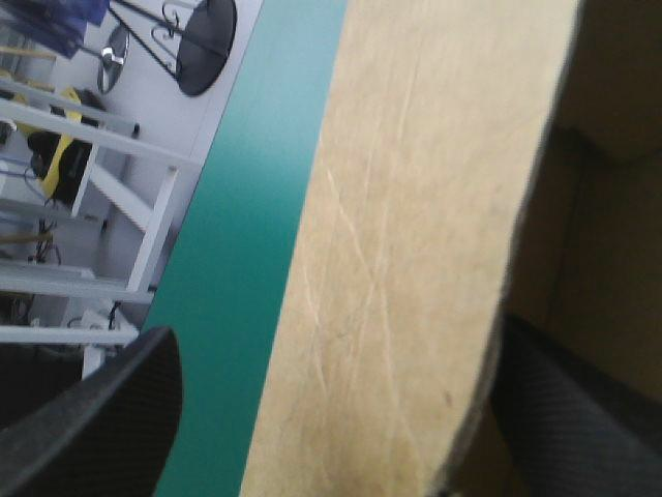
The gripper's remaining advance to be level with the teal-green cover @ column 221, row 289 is 13.5 inches.
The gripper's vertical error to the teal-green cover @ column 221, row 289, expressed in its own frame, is 6.5 inches down.
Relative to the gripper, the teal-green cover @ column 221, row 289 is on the left.
